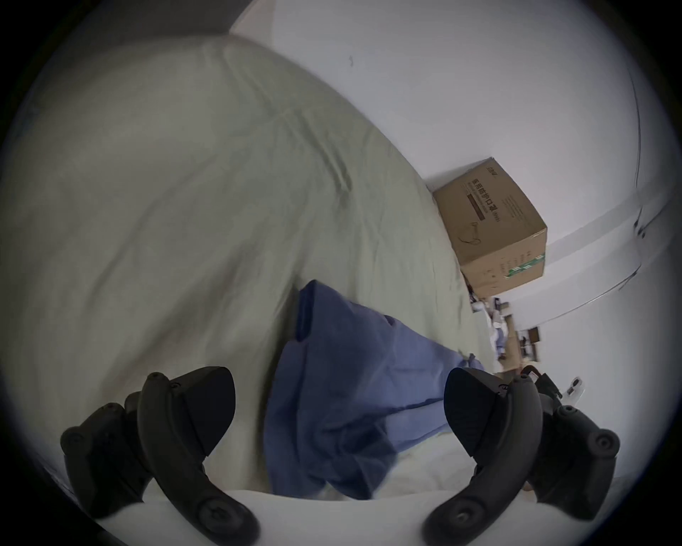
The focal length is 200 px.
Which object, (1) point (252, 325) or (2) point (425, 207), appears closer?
(1) point (252, 325)

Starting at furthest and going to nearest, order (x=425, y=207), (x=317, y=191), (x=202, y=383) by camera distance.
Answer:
(x=425, y=207), (x=317, y=191), (x=202, y=383)

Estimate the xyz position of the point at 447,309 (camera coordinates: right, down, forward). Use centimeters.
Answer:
(27.6, 9.2, 47.6)

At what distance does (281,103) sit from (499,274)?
118.8 cm

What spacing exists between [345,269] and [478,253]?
2.863ft

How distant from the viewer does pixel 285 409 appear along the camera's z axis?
0.114 m

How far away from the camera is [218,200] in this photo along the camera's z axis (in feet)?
0.478

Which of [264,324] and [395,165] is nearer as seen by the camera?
[264,324]

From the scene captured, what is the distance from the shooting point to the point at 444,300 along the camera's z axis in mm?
478

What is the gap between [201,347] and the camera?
0.100 metres

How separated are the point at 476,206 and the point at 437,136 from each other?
0.445 m

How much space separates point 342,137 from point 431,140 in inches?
31.74

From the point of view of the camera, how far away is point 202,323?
107mm

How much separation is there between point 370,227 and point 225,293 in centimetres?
24.5

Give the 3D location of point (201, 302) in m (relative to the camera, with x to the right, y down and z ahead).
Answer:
(-0.092, 0.019, 0.111)

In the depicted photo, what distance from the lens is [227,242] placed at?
14.0 cm

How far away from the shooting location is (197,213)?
0.421ft

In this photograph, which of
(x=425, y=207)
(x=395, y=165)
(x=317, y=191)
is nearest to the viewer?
(x=317, y=191)

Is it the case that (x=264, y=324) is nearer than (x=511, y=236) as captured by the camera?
Yes

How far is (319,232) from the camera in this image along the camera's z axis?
22.2cm

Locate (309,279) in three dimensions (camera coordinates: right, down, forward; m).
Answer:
(-0.029, 0.005, 0.187)

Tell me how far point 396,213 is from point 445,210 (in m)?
0.824

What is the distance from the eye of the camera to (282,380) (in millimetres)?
122
